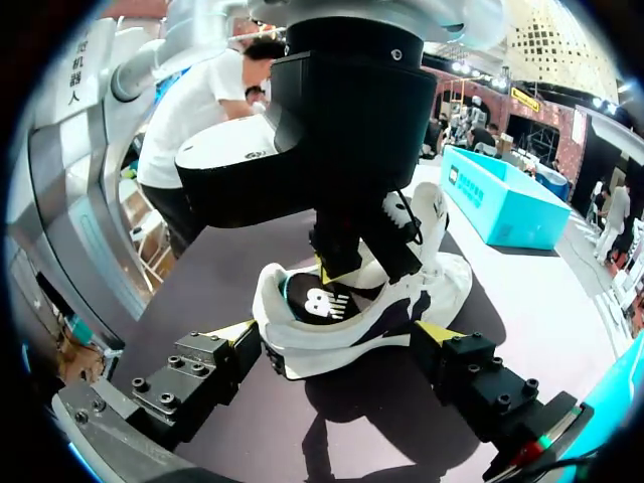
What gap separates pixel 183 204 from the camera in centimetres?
70.0

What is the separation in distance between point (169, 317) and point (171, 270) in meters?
0.117

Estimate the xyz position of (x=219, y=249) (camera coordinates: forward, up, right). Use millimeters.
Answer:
(370, -3, -226)

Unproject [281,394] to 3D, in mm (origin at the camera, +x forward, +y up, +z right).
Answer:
(180, -156, -58)

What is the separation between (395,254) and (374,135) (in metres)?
0.051

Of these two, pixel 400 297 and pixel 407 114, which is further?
pixel 400 297

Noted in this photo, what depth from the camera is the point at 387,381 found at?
0.194 metres

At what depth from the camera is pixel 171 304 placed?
0.256 meters

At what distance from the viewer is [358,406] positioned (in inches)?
6.81

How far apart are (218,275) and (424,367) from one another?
33.1 cm

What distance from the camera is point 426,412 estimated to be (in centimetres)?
16.0

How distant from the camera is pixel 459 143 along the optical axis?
150.40 inches

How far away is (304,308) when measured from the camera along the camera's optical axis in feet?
0.566

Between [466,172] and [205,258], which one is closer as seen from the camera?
[205,258]

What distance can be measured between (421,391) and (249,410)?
186 mm

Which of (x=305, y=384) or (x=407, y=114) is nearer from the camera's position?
(x=407, y=114)

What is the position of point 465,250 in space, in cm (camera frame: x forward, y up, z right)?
(37.5, -0.5, 26.3)

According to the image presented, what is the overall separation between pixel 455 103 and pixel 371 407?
20.552 ft

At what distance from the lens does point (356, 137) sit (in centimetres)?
6.8

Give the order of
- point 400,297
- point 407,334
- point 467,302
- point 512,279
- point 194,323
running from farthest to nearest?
point 512,279 > point 467,302 > point 194,323 > point 407,334 > point 400,297

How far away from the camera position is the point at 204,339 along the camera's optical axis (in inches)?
2.69

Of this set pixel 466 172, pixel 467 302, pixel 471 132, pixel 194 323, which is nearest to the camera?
pixel 194 323
